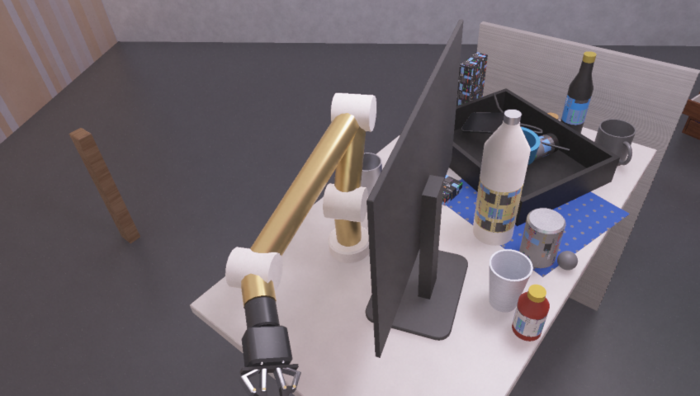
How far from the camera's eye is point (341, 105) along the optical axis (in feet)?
3.28

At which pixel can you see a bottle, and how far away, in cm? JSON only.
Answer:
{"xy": [579, 94], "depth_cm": 131.7}

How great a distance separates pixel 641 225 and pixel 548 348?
0.84 meters

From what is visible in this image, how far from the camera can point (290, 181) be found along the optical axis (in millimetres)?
2678

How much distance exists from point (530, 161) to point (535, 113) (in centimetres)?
22.0

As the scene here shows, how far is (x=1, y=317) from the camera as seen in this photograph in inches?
83.46

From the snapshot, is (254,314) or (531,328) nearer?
(254,314)

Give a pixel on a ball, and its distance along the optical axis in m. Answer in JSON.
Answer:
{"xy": [567, 260], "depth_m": 1.028}

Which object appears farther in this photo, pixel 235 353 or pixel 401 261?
pixel 235 353

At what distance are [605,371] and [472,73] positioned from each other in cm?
116.0

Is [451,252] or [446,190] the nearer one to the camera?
[451,252]

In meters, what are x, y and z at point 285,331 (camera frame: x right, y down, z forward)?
(-0.104, 0.215, 0.814)

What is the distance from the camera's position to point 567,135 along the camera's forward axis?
4.300 ft

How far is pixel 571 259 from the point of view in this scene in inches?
40.41

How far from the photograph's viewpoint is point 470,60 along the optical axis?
1423 millimetres

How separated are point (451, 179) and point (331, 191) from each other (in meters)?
0.37

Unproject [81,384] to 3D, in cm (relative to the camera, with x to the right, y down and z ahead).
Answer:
(-98.9, 68.5, 186.3)

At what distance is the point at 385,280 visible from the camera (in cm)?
69.5

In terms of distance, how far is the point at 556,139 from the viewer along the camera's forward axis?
1312 millimetres

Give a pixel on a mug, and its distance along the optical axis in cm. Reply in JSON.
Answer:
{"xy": [615, 142], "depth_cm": 124.9}
